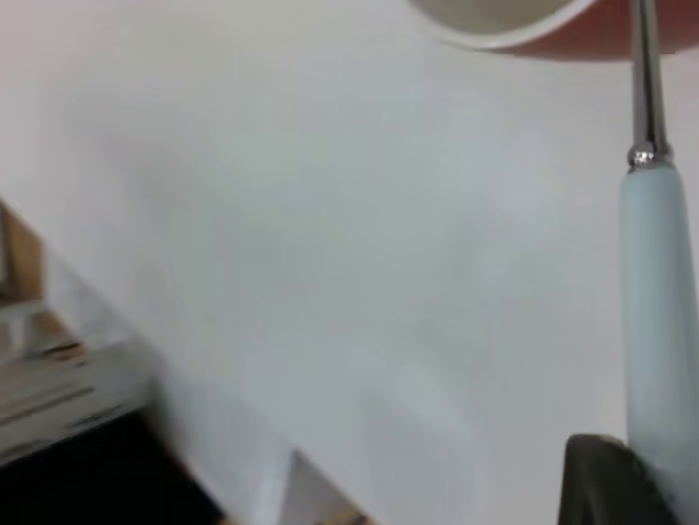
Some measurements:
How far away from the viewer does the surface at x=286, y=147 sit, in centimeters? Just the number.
35.7
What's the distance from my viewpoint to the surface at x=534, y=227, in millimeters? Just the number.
268
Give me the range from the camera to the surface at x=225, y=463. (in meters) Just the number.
1.107
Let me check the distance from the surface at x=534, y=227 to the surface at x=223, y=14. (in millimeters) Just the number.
189
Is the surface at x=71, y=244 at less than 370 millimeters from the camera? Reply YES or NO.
NO
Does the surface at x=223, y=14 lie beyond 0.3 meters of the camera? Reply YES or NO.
YES
